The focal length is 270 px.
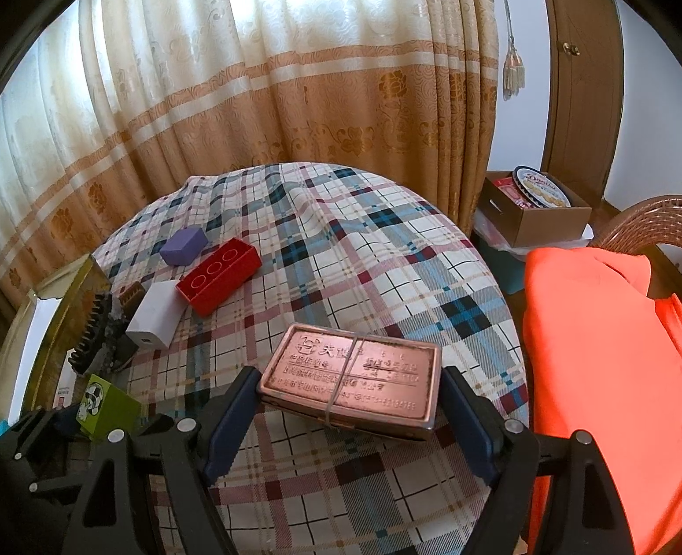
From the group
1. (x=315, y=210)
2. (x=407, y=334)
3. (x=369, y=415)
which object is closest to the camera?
(x=369, y=415)

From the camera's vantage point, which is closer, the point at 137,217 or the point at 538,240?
the point at 137,217

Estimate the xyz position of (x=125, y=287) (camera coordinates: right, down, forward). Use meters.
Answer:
(-0.242, 0.005, 0.233)

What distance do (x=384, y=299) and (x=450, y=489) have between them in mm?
109

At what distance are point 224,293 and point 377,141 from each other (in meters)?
0.619

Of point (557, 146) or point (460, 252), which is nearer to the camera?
point (460, 252)

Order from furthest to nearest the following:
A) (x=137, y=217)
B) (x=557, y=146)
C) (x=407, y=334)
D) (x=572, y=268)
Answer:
(x=557, y=146), (x=137, y=217), (x=572, y=268), (x=407, y=334)

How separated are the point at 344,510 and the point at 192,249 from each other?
24.7cm

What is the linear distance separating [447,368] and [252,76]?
584 mm

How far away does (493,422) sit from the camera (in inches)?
2.61

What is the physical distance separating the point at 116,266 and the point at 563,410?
558mm

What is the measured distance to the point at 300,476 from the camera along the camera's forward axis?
0.095m

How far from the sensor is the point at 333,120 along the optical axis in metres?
0.578

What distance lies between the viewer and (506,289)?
2.741 ft

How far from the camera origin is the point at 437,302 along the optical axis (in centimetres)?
14.7

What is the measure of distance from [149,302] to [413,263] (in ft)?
0.655

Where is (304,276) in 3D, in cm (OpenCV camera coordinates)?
(-2.5, -0.1, 18.9)

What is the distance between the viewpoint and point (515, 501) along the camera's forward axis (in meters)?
0.035

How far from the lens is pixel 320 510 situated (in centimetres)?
8.1

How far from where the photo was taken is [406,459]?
91mm

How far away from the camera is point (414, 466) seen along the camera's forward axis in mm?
88

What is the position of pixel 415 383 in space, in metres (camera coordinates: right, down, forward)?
(0.029, 0.041, 0.096)

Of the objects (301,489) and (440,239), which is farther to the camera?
(440,239)
